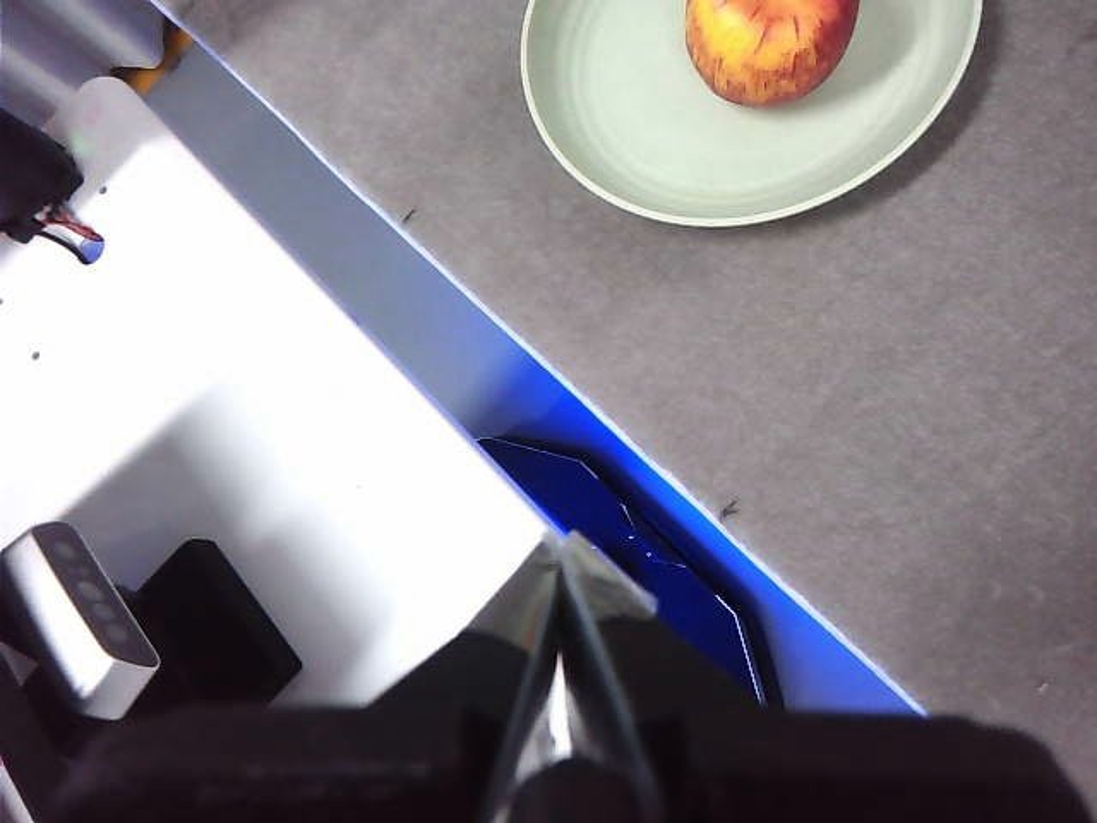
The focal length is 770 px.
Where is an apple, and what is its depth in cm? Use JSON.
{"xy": [760, 52], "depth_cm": 30.5}
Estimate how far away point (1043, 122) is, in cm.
32.3
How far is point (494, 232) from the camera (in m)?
0.38
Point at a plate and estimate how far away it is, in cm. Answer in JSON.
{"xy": [623, 107], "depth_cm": 37.6}
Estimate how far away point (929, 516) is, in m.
0.30
